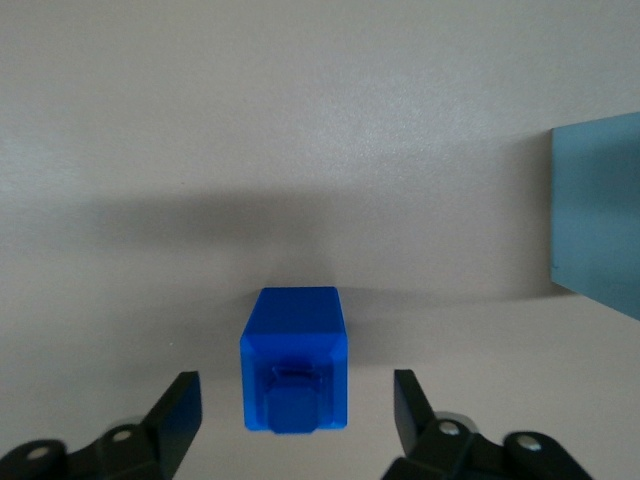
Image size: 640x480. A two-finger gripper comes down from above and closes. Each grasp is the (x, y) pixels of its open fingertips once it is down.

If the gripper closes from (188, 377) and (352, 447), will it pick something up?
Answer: No

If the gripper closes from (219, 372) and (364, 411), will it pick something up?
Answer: Yes

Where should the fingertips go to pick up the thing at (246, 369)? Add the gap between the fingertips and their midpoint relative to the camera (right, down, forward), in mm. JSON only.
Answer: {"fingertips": [[221, 367], [367, 364]], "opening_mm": 68, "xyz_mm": [-14, 58, 179]}

